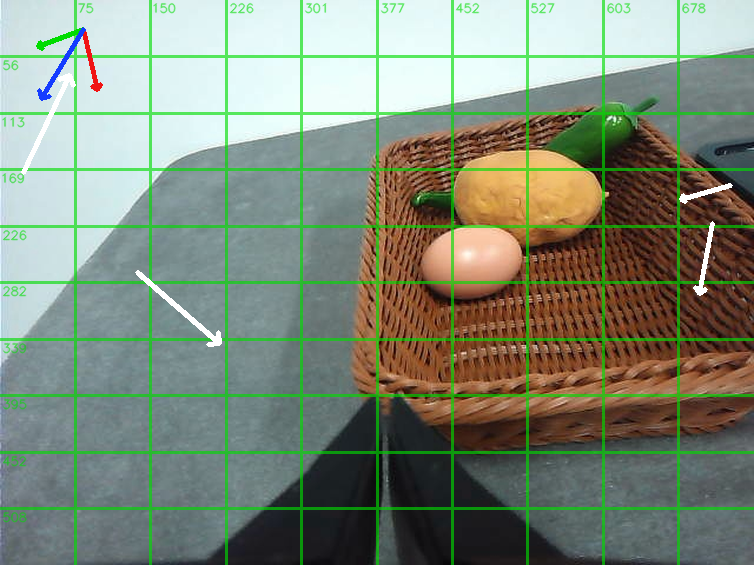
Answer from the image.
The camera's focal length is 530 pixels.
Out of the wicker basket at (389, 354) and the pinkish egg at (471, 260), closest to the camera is the wicker basket.
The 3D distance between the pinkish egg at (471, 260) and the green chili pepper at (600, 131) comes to 145mm.
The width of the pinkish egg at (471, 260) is 58mm.
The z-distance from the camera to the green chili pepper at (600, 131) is 361mm.
